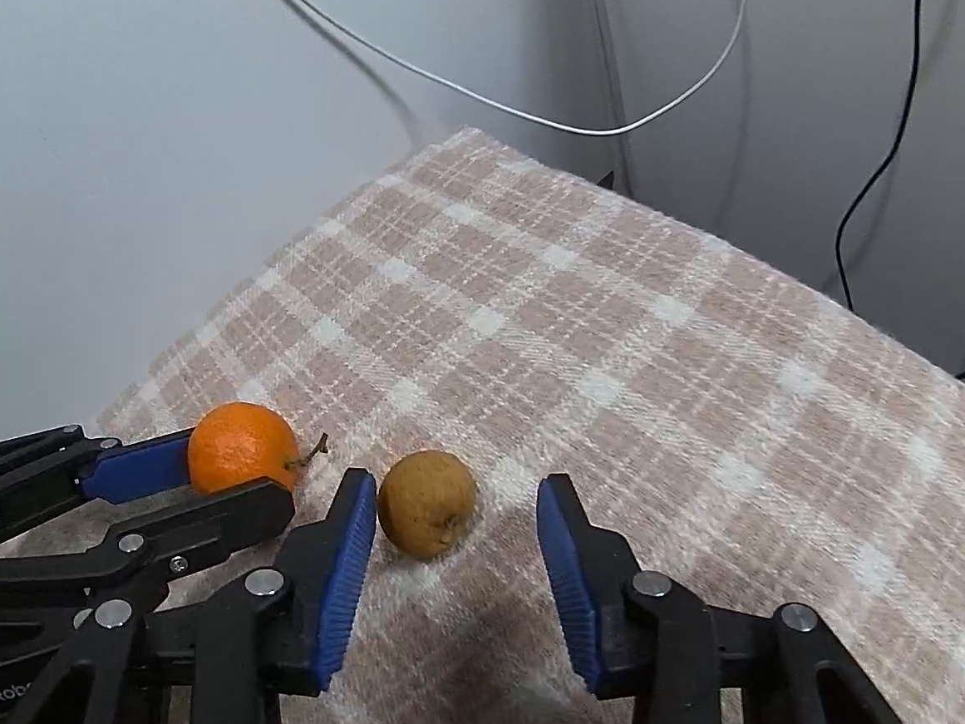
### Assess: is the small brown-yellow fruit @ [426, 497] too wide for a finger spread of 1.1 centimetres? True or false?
True

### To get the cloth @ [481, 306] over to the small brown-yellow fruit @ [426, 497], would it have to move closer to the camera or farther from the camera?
closer

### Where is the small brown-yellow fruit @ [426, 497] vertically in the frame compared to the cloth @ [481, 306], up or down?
down

